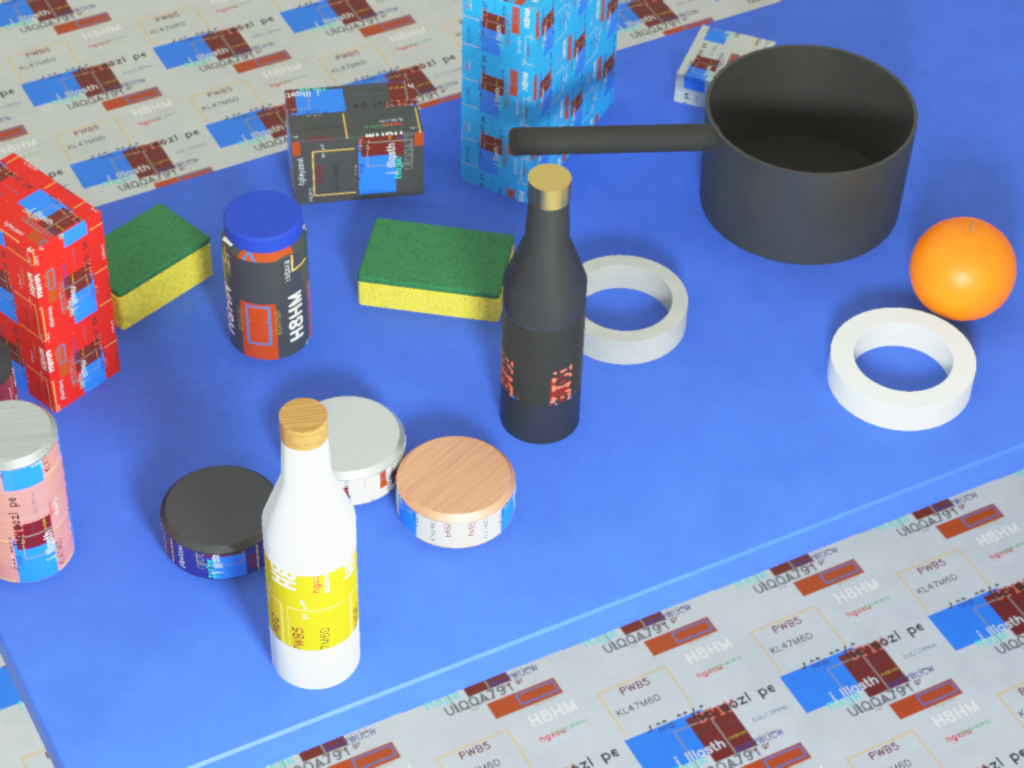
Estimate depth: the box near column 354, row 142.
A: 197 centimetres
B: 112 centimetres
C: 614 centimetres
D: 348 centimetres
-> A
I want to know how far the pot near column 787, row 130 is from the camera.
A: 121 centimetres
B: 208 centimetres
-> B
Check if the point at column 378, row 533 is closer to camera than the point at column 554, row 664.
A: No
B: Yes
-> B
